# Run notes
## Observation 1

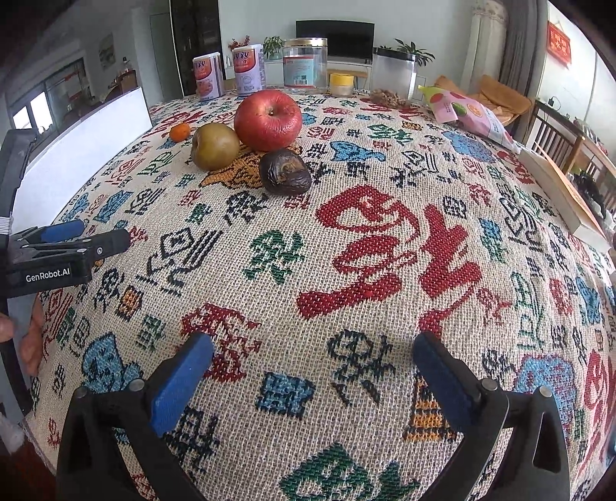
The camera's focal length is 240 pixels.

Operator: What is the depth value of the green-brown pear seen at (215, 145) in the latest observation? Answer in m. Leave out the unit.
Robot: 0.176
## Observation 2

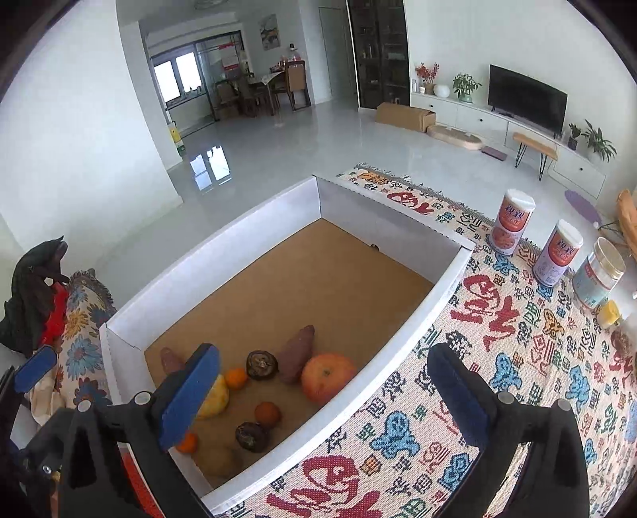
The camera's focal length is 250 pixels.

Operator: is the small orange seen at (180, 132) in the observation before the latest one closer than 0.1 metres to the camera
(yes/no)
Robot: no
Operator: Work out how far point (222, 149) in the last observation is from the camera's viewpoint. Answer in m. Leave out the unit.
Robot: 2.525
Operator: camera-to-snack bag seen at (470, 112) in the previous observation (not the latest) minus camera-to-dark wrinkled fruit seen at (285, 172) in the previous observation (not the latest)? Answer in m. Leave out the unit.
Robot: 0.112
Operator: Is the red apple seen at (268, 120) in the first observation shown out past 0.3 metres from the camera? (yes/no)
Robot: no
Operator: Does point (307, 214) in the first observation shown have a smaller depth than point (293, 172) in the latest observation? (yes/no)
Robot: yes
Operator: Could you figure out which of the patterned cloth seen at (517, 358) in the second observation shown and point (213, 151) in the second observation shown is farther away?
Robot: point (213, 151) in the second observation shown
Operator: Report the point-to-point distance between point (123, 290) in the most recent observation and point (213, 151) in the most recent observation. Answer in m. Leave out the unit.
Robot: 2.095
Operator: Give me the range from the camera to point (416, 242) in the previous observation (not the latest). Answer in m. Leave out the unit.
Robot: 0.148
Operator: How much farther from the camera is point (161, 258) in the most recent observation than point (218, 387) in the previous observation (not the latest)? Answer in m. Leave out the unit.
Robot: 1.259
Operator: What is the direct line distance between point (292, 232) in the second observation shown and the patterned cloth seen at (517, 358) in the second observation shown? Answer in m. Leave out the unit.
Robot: 0.453
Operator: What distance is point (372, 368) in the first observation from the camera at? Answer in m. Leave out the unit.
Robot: 0.102
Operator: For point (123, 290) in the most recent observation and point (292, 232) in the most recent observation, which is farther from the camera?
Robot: point (123, 290) in the most recent observation
